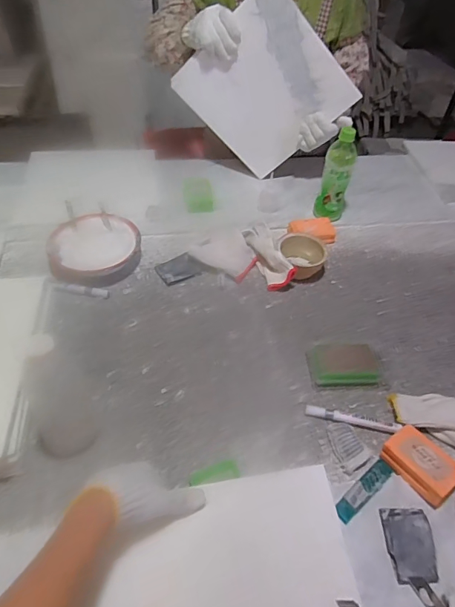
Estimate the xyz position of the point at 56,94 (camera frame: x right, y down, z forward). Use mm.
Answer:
(-955, -1174, 2362)

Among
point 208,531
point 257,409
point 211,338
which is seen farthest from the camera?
point 211,338

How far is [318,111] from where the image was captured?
922mm

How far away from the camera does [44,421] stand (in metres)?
0.591

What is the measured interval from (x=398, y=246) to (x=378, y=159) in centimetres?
49.9

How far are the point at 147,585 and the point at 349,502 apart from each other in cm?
25.9

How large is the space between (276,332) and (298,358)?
6.1 cm

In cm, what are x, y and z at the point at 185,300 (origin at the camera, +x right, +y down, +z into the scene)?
(-7.5, -0.6, 78.5)

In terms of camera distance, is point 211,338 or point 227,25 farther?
point 227,25

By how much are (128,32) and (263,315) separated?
2.226 m

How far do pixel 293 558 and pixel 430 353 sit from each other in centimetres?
42.5

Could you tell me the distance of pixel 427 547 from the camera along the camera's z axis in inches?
20.71

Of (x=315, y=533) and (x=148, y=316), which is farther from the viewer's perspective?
(x=148, y=316)

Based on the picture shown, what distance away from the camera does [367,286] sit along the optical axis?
2.719 feet

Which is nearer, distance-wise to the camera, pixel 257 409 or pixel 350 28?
pixel 257 409

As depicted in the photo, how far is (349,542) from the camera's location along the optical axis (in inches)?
20.76

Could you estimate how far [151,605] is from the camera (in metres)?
0.446

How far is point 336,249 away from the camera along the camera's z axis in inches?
35.21

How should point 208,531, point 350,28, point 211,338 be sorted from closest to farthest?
1. point 208,531
2. point 211,338
3. point 350,28

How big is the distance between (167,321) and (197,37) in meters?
0.577

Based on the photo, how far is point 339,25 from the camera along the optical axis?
946 millimetres

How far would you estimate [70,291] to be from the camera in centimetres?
74.8

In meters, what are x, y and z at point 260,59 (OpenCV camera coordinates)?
(0.070, -0.511, 0.861)
